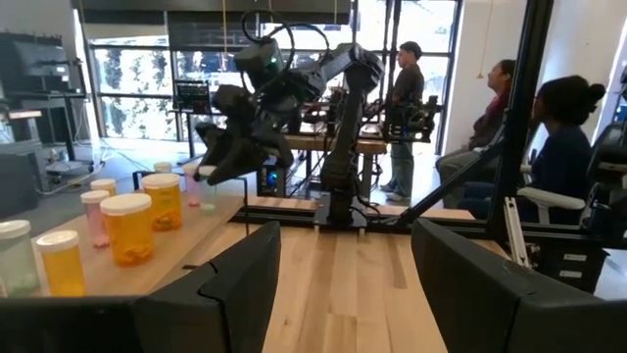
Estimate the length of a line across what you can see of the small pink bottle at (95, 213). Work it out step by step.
Real size ~ 6.6 cm
Edge pixels: (95, 190), (95, 246)
Apparent size = 246 - 190 = 56 px
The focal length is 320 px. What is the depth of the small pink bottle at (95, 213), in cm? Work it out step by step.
Distance = focal length * real size / apparent size = 320 * 6.6 / 56 = 37.7 cm
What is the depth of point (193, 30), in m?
4.137
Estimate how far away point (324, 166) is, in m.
0.750
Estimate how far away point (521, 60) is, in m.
0.640
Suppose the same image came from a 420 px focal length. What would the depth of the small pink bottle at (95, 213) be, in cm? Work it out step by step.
Distance = focal length * real size / apparent size = 420 * 6.6 / 56 = 49.5 cm
